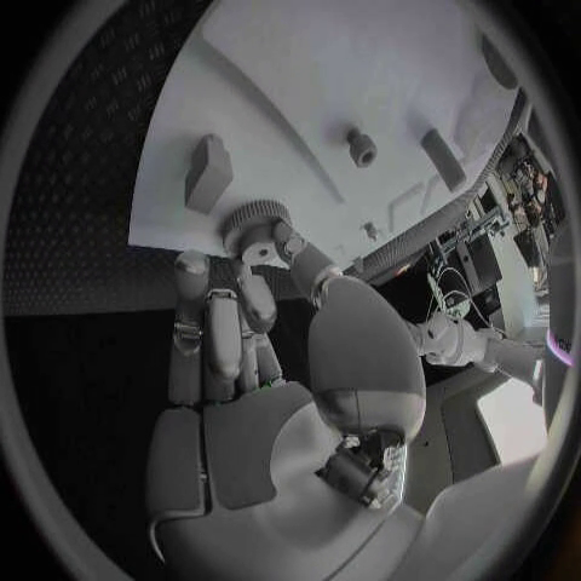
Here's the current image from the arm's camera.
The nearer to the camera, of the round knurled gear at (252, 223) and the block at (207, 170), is the block.
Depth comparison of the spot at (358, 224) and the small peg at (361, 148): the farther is the spot at (358, 224).
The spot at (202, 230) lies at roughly 11.4 cm from the camera.
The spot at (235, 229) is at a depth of 10.9 cm.
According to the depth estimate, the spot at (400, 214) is 19.7 cm from the camera.
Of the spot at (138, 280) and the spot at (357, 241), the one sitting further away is the spot at (357, 241).
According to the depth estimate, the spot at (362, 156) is 6.9 cm from the camera.
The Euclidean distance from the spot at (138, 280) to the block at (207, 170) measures 14.8 cm.
